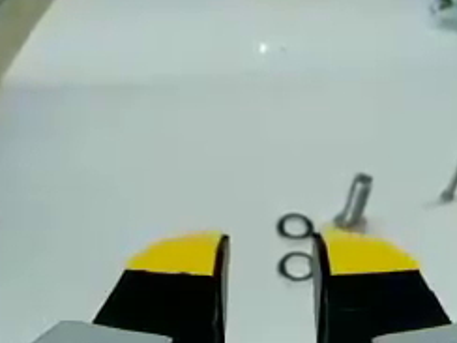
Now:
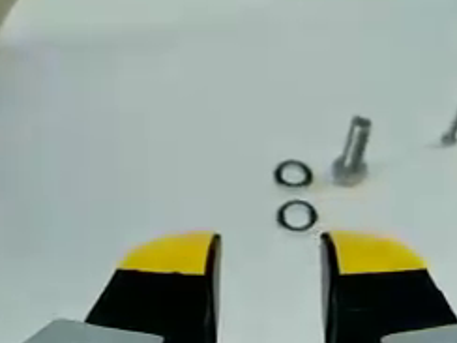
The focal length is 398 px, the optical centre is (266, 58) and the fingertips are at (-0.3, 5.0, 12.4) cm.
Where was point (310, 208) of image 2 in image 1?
[310, 260]
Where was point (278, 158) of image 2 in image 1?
[280, 211]
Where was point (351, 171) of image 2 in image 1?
[351, 225]
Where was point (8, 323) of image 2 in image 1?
out of view
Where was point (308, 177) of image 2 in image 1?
[309, 229]
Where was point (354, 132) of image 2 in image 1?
[356, 188]
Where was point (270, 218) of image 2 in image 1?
[272, 267]
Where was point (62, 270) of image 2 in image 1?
[63, 302]
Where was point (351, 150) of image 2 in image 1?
[352, 206]
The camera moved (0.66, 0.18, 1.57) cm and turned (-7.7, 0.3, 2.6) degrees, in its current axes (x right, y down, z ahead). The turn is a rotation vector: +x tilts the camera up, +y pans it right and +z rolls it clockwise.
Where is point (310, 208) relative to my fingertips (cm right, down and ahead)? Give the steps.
In image 1: (310, 260)
Lens distortion: too large to triangulate
Depth by eye ≈ 33.1 cm
Right of the camera ≈ 3.8 cm
Down from the camera ≈ 13.2 cm
Offset = (right, down, depth) − fingertips = (3.8, 13.2, 33.1) − (-0.3, 5.0, 12.4) = (4.1, 8.2, 20.7) cm
Between the fingers? no
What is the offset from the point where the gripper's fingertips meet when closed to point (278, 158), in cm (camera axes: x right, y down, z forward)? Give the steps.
In image 1: (280, 211)
Lens distortion: small
Without the rotation = (280, 211) rotated by (7.7, -0.3, -2.6) degrees = (283, 152)
Disparity in y = 152 − 158 = -6 px, too small to triangulate
Depth by eye ≈ 38.1 cm
Right of the camera ≈ 1.1 cm
Down from the camera ≈ 9.8 cm
Offset = (right, down, depth) − fingertips = (1.1, 9.8, 38.1) − (-0.3, 5.0, 12.4) = (1.4, 4.8, 25.7) cm
Between the fingers? no
